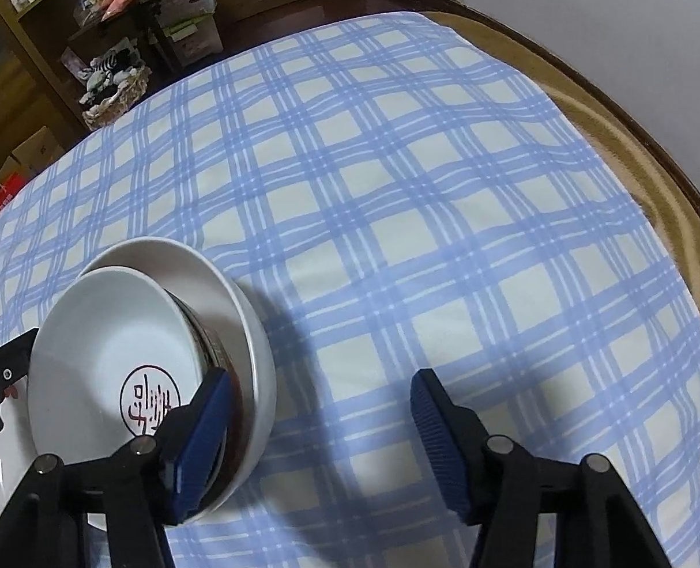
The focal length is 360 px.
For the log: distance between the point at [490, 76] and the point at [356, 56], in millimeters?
129 mm
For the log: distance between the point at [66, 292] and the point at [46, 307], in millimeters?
146 mm
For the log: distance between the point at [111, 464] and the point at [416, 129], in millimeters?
253 mm
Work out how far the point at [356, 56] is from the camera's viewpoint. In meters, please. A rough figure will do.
0.29 m
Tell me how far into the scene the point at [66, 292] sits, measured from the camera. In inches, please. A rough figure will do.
5 in
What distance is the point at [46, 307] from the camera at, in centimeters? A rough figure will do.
21 cm
